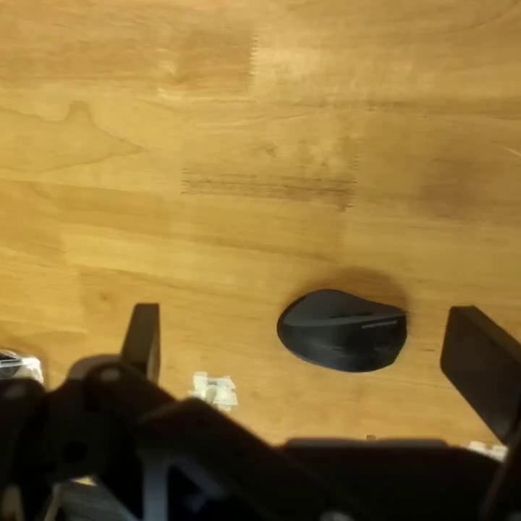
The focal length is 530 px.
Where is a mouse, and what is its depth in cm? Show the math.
Pixel: (343, 331)
Edge pixels: (281, 314), (402, 349)
Span in pixels = √((402 − 281)² + (349 − 314)²) = 126 px
Actual span ≈ 10.2 cm
Depth = focal length × actual span / span in pixels = 530 × 10.2 / 126 = 42.9 cm
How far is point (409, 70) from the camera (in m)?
0.362
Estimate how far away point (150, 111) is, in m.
0.418
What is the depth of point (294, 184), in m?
0.417
